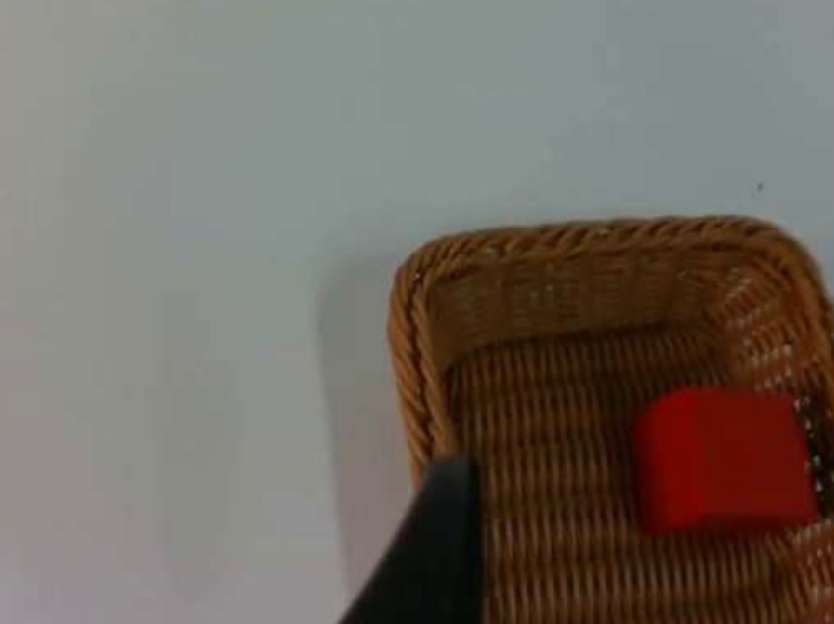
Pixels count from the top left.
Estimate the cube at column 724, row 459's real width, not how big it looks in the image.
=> 0.070 m
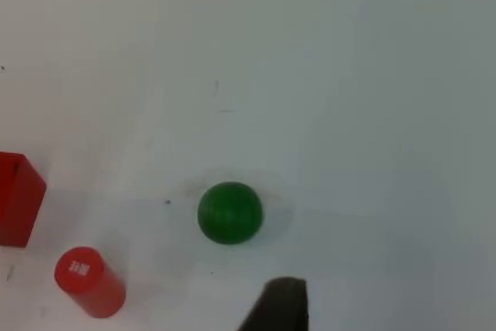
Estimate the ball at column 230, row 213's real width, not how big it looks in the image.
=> 0.046 m
